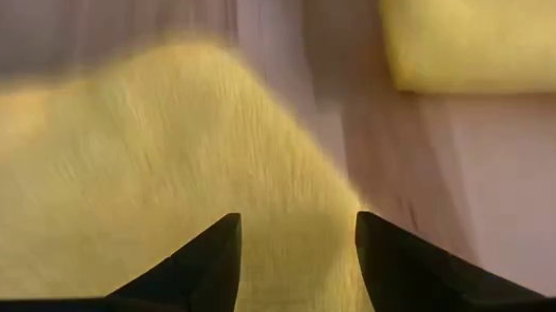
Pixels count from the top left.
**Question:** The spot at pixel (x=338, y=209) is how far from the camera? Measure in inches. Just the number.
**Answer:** 5.0

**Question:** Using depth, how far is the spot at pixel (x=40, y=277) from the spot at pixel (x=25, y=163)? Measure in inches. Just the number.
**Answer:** 1.9

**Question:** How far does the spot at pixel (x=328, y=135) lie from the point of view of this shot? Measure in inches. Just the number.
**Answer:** 5.5

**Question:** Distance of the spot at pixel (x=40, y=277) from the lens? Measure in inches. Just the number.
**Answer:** 4.9

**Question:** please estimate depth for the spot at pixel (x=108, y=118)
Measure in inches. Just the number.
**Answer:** 5.8

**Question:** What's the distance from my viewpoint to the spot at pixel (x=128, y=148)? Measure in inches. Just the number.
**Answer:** 5.6

